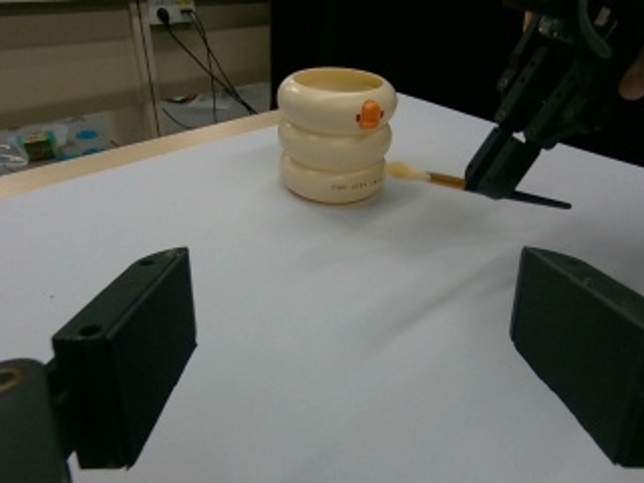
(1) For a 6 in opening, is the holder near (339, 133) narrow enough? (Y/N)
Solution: Y
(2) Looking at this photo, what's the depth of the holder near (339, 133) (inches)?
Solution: 13.8
